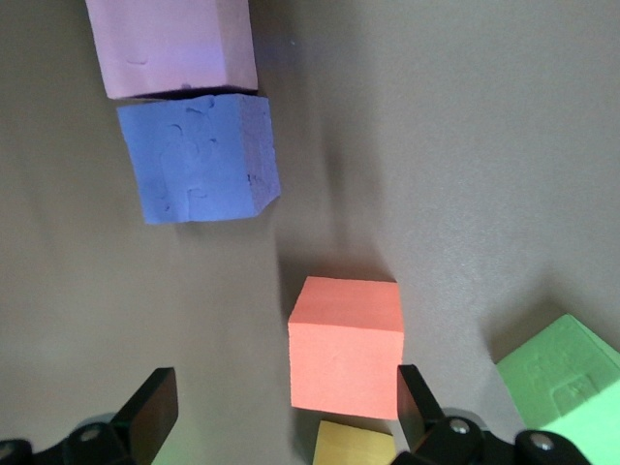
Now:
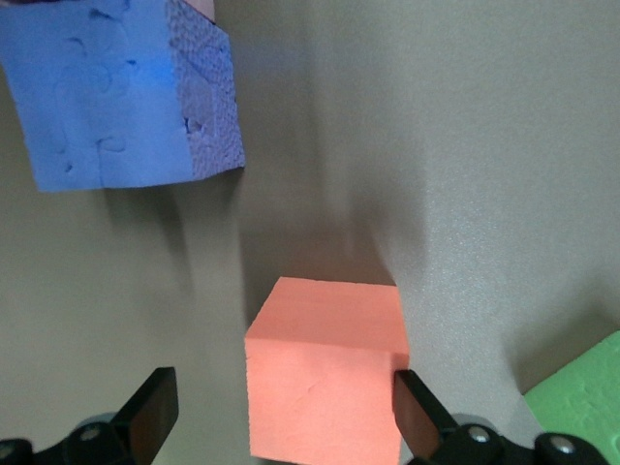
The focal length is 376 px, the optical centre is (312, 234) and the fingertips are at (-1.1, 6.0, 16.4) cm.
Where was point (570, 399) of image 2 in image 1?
[527, 365]
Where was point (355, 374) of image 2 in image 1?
[366, 347]
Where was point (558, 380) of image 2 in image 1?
[521, 352]
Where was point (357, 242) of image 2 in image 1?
[366, 250]
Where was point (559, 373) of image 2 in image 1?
[522, 347]
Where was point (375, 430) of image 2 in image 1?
[380, 386]
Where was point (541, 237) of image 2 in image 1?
[505, 245]
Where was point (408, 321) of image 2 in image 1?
[406, 308]
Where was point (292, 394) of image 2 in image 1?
[321, 362]
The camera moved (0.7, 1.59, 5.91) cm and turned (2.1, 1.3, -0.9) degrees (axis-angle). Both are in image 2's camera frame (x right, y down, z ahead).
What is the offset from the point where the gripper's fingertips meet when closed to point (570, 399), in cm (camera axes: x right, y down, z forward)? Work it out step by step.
In image 1: (527, 365)
Lens distortion: small
Without the rotation = (527, 365) rotated by (-2.1, -1.3, 0.9) degrees = (516, 382)
Shift in x = 516 - 570 = -54 px
Pixels from centre = 516 - 312 = 204 px
Depth = (focal length × move right - pixels from centre × move ahead) / shift = (376 × 0.7 - 204 × 5.91) / (-54) = (263.2 - 1205.64) / (-54) = -942.44 / (-54) = 17.5 cm
Right of the camera ≈ 12.2 cm
Down from the camera ≈ 7.8 cm
From the fingertips = (right, down, depth) - fingertips = (12.2, 7.8, 17.5) - (-1.1, 6.0, 16.4) = (13.3, 1.8, 1.1) cm
Between the fingers? no
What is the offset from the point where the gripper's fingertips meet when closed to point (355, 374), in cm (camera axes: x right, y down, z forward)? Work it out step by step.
In image 1: (366, 347)
Lens distortion: small
Without the rotation = (366, 347) rotated by (-2.1, -1.3, 0.9) degrees = (356, 363)
Shift in y = 363 - 374 = -11 px
Pixels from centre = 363 - 234 = 129 px
Depth = (focal length × move down - pixels from centre × move ahead) / shift = (376 × 1.59 - 129 × 5.91) / (-11) = (597.84 - 762.39) / (-11) = -164.55 / (-11) = 15.0 cm
Right of the camera = (x - centre x) × depth / focal length = (355 - 312) × 15.0 / 376 = 1.7 cm
Down from the camera = (y - centre y) × depth / focal length = (374 - 234) × 15.0 / 376 = 5.6 cm
From the fingertips = (right, down, depth) - fingertips = (1.7, 5.6, 15.0) - (-1.1, 6.0, 16.4) = (2.8, -0.4, -1.4) cm
Between the fingers? maybe
